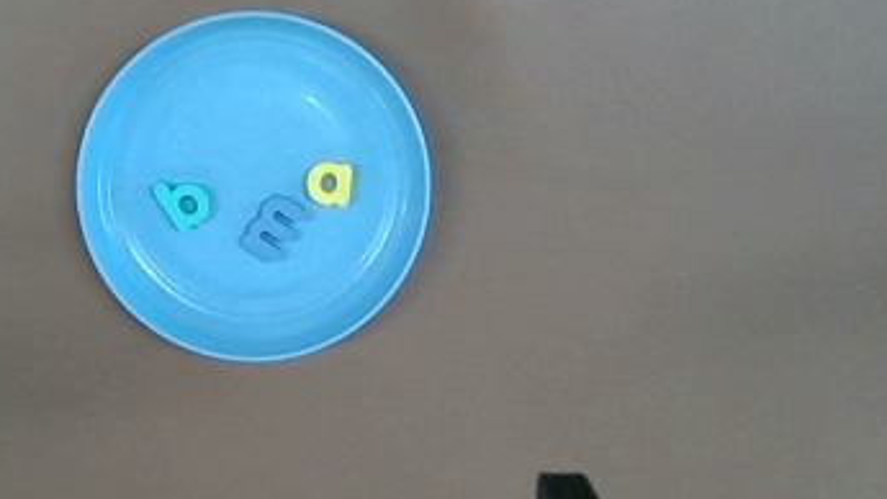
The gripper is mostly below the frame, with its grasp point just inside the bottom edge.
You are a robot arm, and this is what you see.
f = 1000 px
- Q: lateral offset of the blue plate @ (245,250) from the end effector's fingertips. Give it in m. Reply in plain English.
- Should be 0.027 m left.
- Tell me how much farther the gripper must advance to line up with the blue plate. Give it in m. Reply in plain English.
- Still 0.413 m.
